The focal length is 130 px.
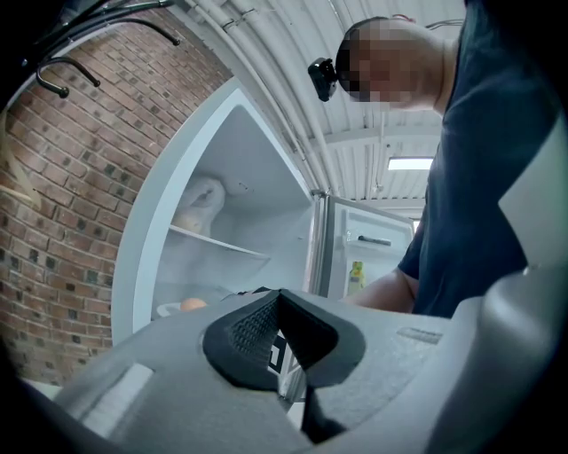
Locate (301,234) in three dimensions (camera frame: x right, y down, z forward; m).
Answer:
(0.066, 0.034, 0.510)

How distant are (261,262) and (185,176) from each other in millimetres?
474

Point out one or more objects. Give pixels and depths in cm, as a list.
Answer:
- egg (193, 304): 22.9 cm

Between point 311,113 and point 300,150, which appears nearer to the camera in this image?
point 311,113

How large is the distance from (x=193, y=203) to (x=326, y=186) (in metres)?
2.230

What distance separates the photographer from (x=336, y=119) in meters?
1.411

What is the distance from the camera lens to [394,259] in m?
0.439

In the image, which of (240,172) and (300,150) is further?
(300,150)

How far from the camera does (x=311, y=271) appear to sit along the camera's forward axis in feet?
1.454

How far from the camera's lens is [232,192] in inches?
18.84

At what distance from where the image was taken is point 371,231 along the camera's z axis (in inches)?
18.44

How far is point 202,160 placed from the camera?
1.047ft

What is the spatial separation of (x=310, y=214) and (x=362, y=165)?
229.4 cm

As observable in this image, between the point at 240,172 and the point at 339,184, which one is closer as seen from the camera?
the point at 240,172

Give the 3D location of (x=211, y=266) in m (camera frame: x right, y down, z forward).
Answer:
(-0.349, 0.197, 0.587)

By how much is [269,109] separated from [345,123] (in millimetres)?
1031

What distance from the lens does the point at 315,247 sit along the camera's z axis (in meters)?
0.468

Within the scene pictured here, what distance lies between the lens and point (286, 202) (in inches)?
20.59
